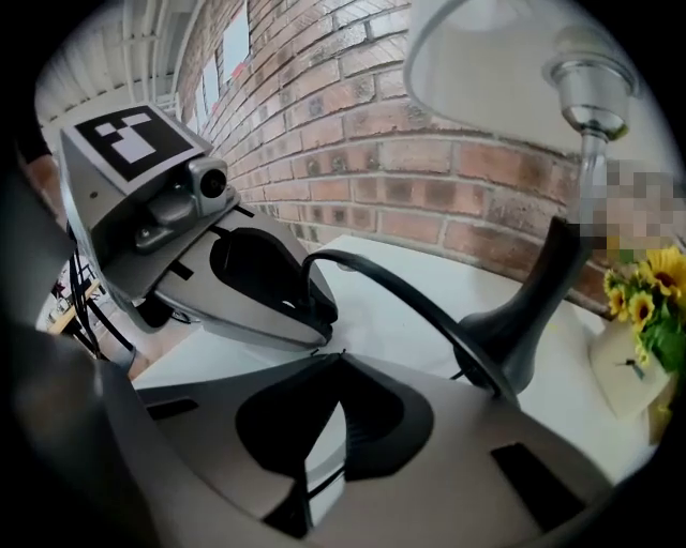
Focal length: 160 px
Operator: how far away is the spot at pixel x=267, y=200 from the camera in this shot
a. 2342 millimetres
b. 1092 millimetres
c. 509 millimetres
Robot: c
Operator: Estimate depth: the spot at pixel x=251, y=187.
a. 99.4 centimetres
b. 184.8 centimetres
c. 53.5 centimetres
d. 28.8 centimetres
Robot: c
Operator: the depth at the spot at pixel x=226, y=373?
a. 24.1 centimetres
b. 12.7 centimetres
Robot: b
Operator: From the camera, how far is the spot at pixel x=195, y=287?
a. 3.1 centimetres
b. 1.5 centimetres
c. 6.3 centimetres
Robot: c
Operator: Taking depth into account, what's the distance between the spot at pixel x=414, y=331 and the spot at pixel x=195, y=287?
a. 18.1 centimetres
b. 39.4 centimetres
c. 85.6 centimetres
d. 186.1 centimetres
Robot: a
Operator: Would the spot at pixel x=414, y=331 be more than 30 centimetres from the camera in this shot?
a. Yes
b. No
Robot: b
